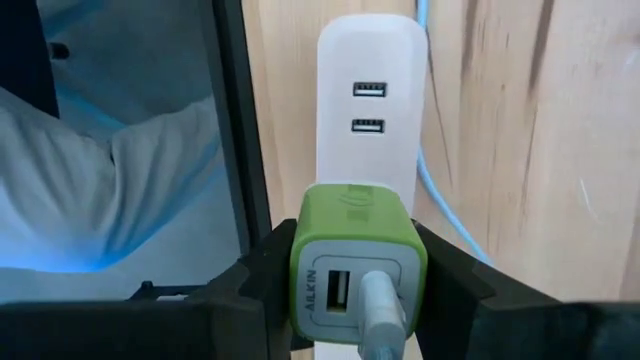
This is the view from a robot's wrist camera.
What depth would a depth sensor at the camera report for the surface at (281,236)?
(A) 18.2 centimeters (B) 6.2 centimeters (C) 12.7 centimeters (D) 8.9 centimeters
D
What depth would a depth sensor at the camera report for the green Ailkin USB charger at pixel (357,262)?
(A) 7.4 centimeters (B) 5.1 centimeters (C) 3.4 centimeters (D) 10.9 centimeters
A
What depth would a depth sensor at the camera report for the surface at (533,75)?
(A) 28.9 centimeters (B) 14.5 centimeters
B
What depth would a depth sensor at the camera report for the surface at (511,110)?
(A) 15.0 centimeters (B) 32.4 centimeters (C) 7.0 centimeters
A
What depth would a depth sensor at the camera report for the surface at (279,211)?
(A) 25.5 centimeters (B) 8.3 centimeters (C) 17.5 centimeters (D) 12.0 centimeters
C
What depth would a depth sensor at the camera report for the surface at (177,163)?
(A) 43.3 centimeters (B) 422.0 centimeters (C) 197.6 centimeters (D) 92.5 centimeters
A
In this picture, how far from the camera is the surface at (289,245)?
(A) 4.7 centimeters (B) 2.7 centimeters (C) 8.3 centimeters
C
